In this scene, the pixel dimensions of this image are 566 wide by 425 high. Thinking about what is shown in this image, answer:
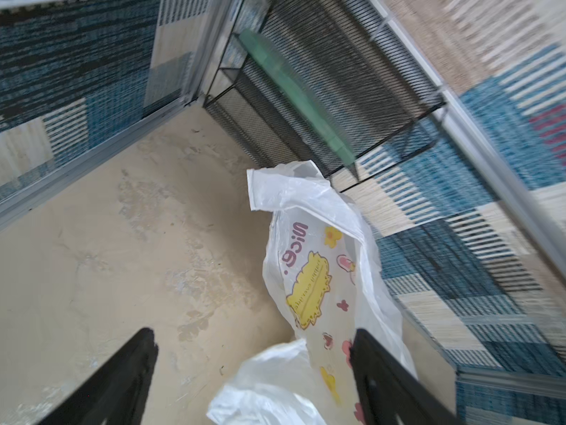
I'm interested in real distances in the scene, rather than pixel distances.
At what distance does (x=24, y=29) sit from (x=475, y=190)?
73.1 centimetres

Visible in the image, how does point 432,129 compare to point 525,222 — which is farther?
point 525,222

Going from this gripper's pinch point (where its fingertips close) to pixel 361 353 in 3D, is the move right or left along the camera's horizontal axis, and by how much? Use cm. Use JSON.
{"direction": "right", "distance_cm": 3.9}

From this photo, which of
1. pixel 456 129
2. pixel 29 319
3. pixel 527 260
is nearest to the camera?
pixel 29 319

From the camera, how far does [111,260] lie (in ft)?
1.238

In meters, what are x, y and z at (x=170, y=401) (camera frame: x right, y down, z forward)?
(-0.181, 0.282, 0.367)

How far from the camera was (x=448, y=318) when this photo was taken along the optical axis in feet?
2.576

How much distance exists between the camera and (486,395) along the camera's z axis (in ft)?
2.709

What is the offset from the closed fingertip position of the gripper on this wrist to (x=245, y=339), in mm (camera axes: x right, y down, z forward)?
(-66, 187, 374)

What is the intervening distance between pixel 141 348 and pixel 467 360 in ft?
3.622

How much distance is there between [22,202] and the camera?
0.342 meters

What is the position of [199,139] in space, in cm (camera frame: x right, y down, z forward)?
(-20.8, -16.7, 55.8)

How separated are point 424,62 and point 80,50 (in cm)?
50.6

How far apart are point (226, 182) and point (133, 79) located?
26.5 cm

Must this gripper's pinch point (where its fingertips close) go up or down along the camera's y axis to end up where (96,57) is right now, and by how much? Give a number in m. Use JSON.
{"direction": "up", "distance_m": 0.262}

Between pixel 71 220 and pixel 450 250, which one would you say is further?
pixel 450 250

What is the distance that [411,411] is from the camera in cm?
6.7

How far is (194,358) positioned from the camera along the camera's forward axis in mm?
405

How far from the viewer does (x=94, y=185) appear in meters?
0.397

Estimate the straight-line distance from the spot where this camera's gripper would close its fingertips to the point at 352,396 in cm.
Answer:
16.6

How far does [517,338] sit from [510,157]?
544 millimetres

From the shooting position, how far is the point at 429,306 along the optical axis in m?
0.788

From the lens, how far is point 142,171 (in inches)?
17.93

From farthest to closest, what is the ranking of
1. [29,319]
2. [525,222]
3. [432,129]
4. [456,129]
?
[525,222] > [432,129] > [456,129] > [29,319]

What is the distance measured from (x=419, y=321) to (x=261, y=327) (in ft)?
2.015

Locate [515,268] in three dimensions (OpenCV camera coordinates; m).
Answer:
(0.509, 0.116, 0.593)

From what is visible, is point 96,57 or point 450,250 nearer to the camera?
point 96,57
